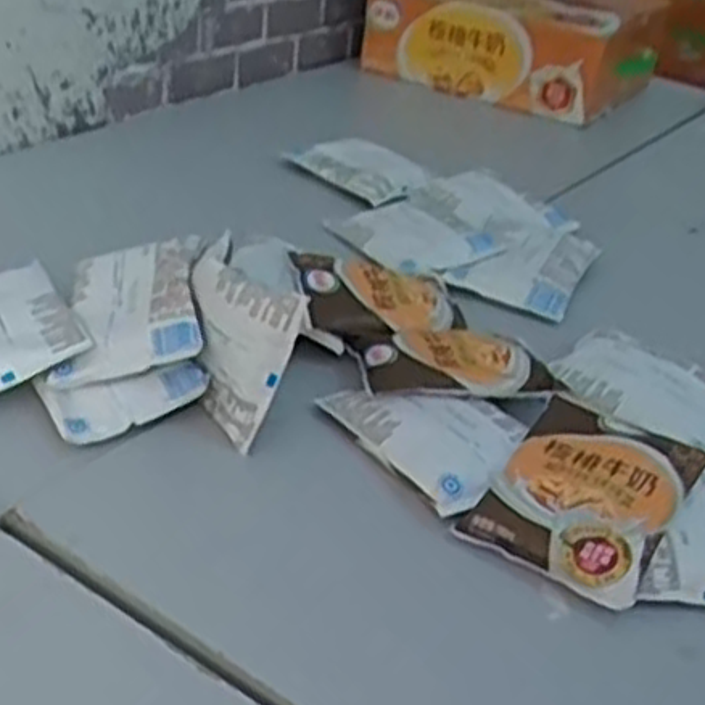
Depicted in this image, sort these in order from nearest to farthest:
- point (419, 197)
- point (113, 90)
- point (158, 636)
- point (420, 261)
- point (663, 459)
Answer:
1. point (158, 636)
2. point (663, 459)
3. point (420, 261)
4. point (419, 197)
5. point (113, 90)

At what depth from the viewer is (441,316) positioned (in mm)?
734

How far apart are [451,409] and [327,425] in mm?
75

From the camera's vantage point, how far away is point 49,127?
100.0 cm

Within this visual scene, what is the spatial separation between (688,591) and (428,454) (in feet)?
0.511

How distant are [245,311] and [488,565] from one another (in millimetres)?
197

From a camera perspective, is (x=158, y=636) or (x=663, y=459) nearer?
(x=158, y=636)

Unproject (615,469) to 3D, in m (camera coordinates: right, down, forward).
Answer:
(0.143, 0.064, 0.566)

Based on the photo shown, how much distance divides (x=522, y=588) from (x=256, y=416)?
0.178 metres

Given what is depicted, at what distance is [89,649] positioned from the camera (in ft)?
1.496

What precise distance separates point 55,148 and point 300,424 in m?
0.525

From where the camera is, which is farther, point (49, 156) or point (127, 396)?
point (49, 156)

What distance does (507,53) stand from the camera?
48.41 inches

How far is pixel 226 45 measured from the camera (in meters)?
1.174

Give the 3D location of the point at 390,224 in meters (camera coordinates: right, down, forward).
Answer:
(0.031, -0.107, 0.868)

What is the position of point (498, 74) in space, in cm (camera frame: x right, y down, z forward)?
(17.3, -32.9, 124.1)

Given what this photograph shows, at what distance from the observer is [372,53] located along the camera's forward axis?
1.324m

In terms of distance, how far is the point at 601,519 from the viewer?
1.779 ft

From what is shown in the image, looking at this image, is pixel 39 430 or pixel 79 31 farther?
pixel 79 31

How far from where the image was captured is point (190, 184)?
1.008 metres

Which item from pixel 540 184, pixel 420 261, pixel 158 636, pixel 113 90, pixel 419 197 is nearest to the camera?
pixel 158 636

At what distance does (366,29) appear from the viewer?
4.343 ft

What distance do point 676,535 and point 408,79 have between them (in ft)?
2.892
